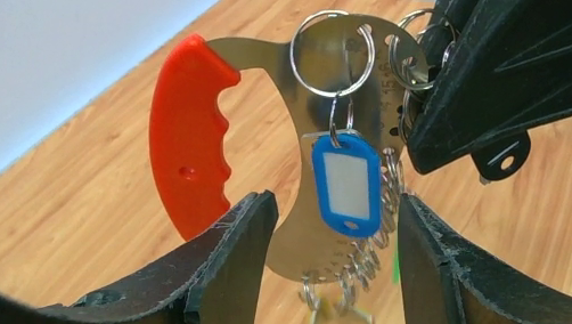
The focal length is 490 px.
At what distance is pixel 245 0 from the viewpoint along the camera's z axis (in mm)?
798

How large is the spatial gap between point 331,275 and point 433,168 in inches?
2.28

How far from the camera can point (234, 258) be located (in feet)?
0.33

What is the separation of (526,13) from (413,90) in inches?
1.50

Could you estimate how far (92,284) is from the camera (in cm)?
47.2

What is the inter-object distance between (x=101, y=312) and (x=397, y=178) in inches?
4.41

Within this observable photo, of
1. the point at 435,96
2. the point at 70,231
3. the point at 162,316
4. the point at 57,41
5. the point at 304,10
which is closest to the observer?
the point at 162,316

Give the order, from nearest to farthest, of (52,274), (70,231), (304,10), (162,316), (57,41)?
(162,316), (52,274), (70,231), (57,41), (304,10)

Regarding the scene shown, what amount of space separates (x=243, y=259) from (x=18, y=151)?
2.042ft

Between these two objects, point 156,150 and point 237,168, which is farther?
point 237,168

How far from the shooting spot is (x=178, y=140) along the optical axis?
17.2 centimetres

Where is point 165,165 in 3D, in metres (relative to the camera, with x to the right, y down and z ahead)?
(-0.042, 0.001, 0.180)

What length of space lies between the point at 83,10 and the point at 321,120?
1.998 feet

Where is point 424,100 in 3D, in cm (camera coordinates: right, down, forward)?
(4.3, -1.9, 14.9)

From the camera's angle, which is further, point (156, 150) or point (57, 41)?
point (57, 41)

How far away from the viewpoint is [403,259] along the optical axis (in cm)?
12.9

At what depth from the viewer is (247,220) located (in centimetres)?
12.1

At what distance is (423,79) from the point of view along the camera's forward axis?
0.15m

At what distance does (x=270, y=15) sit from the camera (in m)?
0.75

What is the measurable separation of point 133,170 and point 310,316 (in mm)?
284

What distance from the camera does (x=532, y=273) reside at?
377 mm

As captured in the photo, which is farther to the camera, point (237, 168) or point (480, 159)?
point (237, 168)

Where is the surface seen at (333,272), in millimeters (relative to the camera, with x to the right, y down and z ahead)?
(18, 40, 181)
